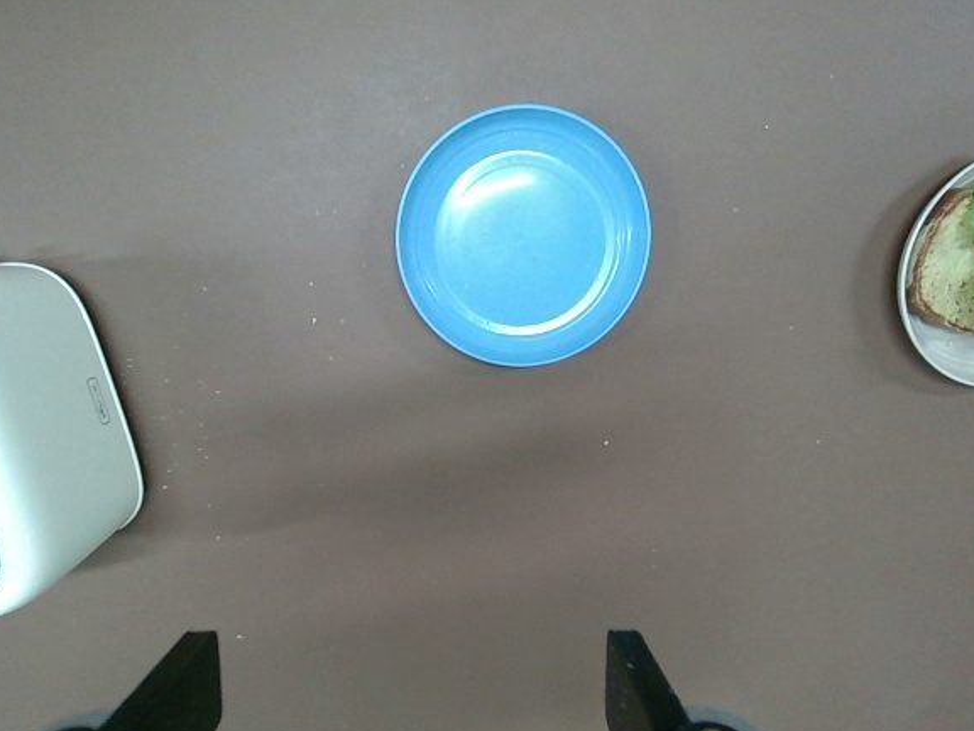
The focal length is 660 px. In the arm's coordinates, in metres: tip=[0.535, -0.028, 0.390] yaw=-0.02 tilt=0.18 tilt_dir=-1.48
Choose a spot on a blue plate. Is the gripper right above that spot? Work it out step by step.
Blue plate: pixel (525, 215)
Where the gripper would land: (434, 348)
Offset right in the picture ~ 0.074 m
Offset up in the picture ~ 0.104 m
Picture right, in the arm's axes = (cos(yaw), sin(yaw)) = (cos(-0.02), sin(-0.02)) = (1.000, -0.020)
Picture up, in the arm's axes = (-sin(yaw), cos(yaw)) = (0.020, 1.000)
Move = offset right * picture right + offset up * picture up = 0.074 * (1.000, -0.020) + 0.104 * (0.020, 1.000) = (0.076, 0.103) m
Target = tip + move = (0.535, -0.028) + (0.076, 0.103) = (0.611, 0.075) m
Distance to move = sqrt(0.076**2 + 0.103**2) = 0.128 m
Lined up (within 0.02 m)? 0.128 >= 0.02, so no
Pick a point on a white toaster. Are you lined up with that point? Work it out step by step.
White toaster: pixel (24, 466)
Where the gripper would land: (434, 348)
Offset right in the picture ~ -0.256 m
Offset up in the picture ~ -0.041 m
Picture right, in the arm's axes = (cos(yaw), sin(yaw)) = (cos(-0.02), sin(-0.02)) = (1.000, -0.020)
Picture up, in the arm's axes = (-sin(yaw), cos(yaw)) = (0.020, 1.000)
Move = offset right * picture right + offset up * picture up = -0.256 * (1.000, -0.020) + (-0.041) * (0.020, 1.000) = (-0.257, -0.036) m
Target = tip + move = (0.535, -0.028) + (-0.257, -0.036) = (0.278, -0.064) m
Distance to move = sqrt((-0.257)**2 + (-0.036)**2) = 0.260 m
Lined up (within 0.02 m)? 0.260 >= 0.02, so no
